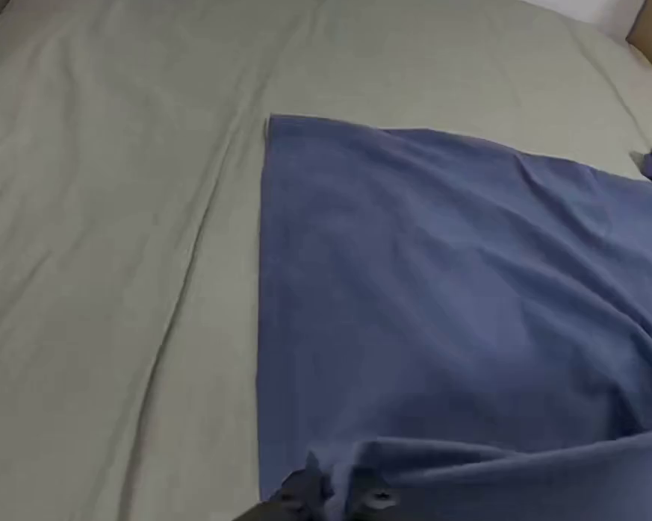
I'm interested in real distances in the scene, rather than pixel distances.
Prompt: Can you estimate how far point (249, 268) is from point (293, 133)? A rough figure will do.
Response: ~14 cm

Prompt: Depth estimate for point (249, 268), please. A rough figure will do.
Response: ~27 cm

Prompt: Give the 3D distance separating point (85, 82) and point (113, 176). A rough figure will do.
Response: ~19 cm

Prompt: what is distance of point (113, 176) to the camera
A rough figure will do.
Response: ~31 cm

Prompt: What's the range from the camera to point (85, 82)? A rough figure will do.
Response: ~40 cm

